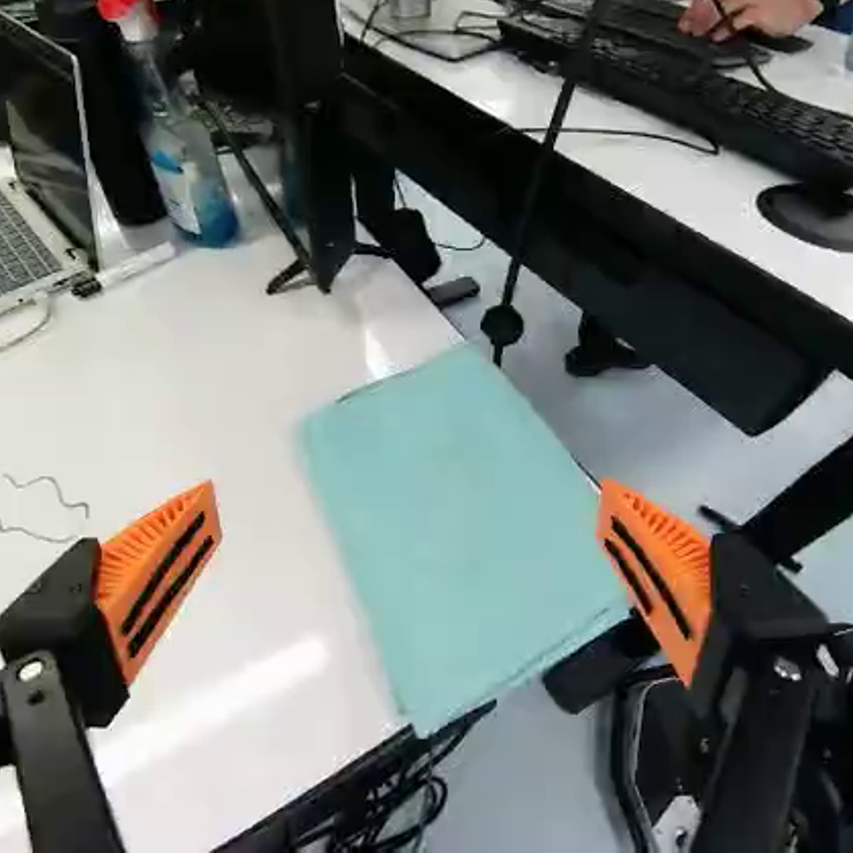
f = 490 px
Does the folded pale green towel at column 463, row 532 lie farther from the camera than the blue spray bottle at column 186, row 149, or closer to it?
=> closer
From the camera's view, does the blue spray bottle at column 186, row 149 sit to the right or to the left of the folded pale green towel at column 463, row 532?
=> left
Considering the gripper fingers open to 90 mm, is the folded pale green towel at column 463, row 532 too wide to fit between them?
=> yes
